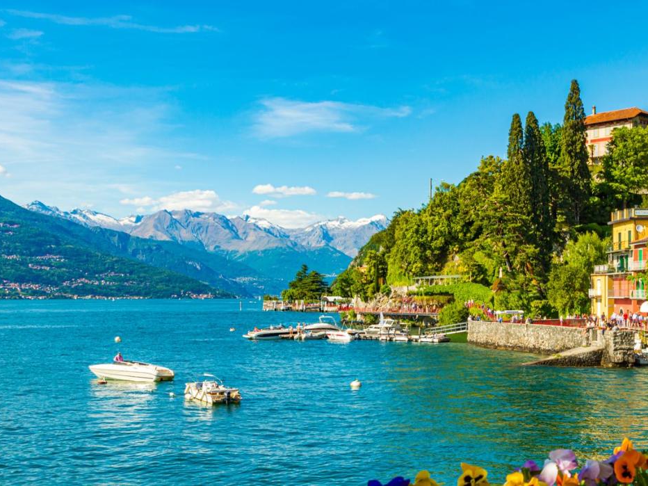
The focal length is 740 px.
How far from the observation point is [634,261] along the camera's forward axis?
67548 millimetres

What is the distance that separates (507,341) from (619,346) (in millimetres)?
16821

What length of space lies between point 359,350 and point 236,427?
42.3 metres

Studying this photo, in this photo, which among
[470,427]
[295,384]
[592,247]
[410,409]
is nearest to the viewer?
[470,427]

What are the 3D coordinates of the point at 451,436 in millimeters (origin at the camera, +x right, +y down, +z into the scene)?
(5566, 8433, 31976)

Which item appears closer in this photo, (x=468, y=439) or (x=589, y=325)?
(x=468, y=439)

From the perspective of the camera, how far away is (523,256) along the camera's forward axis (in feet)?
259

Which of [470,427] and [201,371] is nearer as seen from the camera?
[470,427]

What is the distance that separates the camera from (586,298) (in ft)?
245

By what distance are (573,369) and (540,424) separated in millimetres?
20457

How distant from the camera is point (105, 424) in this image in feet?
124

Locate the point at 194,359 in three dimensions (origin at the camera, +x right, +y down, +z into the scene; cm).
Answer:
(-1259, 1130, 7261)

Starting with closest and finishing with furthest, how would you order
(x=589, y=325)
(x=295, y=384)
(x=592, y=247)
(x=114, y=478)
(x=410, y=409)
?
(x=114, y=478), (x=410, y=409), (x=295, y=384), (x=589, y=325), (x=592, y=247)

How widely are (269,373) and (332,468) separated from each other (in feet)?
104

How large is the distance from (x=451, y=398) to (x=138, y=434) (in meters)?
17.4

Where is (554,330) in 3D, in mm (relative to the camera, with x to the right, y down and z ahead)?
(19796, 7530, 62540)

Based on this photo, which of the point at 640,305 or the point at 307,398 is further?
the point at 640,305

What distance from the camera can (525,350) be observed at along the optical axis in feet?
216

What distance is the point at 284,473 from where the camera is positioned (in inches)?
1072

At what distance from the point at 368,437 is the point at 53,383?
30.3m

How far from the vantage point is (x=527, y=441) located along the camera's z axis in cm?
3040

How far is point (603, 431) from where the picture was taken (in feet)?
104

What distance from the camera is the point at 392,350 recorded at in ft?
250
